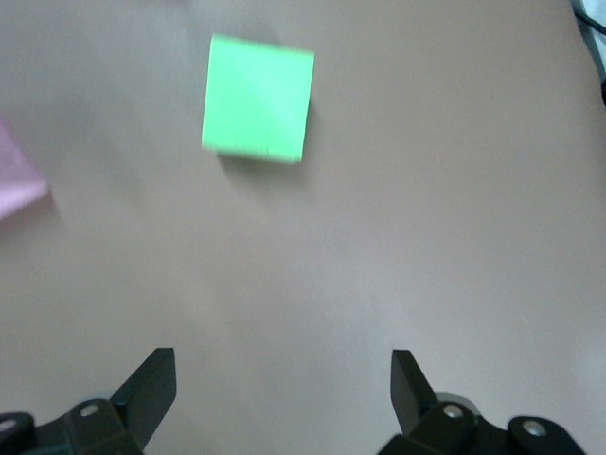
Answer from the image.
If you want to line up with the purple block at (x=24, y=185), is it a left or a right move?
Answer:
Left
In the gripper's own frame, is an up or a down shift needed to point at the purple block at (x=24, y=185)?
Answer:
Up
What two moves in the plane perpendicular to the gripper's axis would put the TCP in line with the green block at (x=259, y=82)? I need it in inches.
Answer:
0.7 in to the left; 5.7 in up
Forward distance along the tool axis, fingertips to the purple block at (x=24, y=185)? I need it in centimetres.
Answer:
About 9.4 cm
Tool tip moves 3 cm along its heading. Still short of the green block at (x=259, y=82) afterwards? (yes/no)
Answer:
Yes
